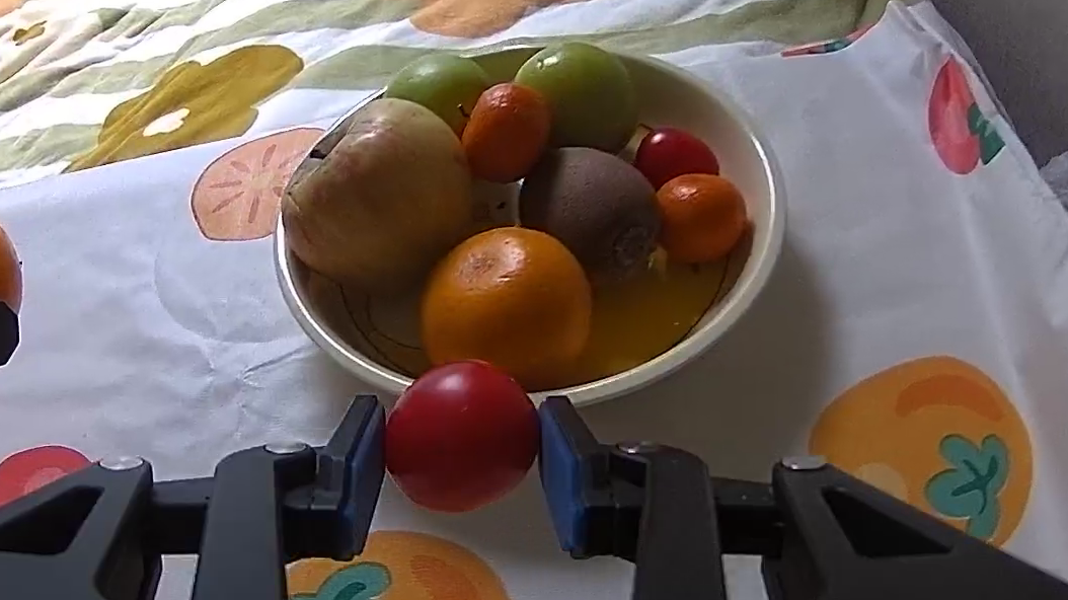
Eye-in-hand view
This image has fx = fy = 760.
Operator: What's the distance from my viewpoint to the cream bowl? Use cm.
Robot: 24.9
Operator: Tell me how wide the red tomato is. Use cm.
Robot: 3.0
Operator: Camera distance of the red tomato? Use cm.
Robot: 13.2
